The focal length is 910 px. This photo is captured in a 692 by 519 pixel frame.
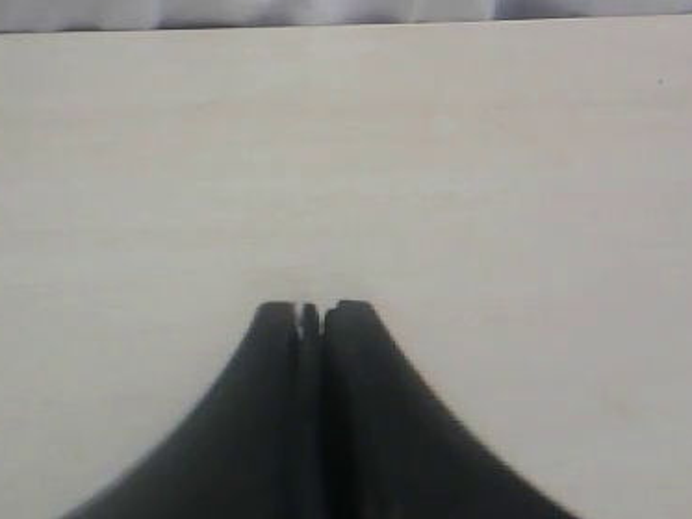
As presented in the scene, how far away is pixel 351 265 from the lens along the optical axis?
0.449m

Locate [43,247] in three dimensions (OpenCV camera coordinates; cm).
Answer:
(-15.0, -0.6, 45.4)

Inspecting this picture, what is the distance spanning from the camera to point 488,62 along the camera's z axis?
63.7cm

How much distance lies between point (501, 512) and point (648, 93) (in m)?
0.578

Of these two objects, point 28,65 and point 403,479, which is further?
point 28,65

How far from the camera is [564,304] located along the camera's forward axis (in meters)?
0.431

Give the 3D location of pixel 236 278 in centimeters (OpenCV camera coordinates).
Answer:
(-5.2, 0.9, 43.9)

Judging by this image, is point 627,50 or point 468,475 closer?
point 468,475

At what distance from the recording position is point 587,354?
0.405 m

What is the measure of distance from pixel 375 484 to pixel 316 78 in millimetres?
550

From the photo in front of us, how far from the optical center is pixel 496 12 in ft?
2.299

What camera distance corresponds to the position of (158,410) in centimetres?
37.3

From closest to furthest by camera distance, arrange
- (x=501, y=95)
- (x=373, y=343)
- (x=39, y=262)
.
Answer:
(x=373, y=343) → (x=39, y=262) → (x=501, y=95)

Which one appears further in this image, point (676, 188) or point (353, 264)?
point (676, 188)

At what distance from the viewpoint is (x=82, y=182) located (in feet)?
1.644

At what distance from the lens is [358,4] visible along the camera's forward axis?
0.676m

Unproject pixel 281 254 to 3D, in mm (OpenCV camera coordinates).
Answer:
(-32, -2, 456)

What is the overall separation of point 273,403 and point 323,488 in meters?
0.022

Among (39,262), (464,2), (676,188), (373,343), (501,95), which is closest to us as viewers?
(373,343)

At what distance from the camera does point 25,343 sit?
401mm

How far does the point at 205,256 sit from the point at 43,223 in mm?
90

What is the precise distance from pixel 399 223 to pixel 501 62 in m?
0.215

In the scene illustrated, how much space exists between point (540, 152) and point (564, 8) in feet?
0.723
